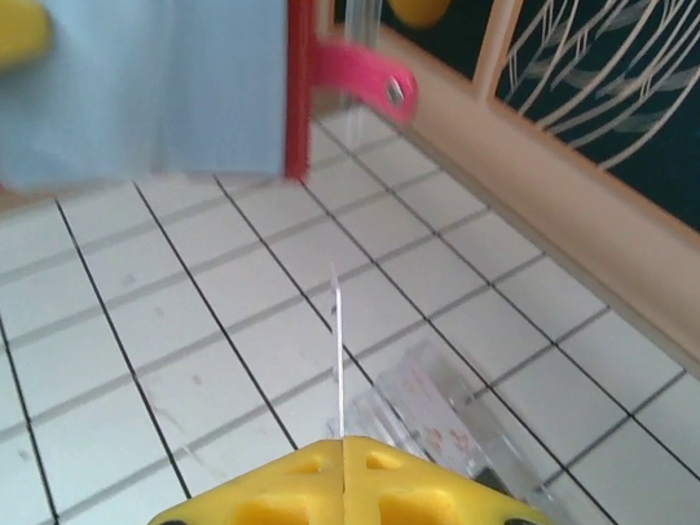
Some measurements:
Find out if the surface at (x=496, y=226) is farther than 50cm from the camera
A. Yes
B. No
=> A
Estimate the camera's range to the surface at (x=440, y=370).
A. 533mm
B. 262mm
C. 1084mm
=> A
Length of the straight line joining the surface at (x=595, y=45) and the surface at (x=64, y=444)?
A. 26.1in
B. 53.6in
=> A
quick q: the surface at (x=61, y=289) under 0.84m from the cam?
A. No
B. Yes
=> B
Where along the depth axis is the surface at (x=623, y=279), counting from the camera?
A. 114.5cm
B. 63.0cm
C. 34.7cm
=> B
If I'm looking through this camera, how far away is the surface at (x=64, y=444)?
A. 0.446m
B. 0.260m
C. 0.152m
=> A
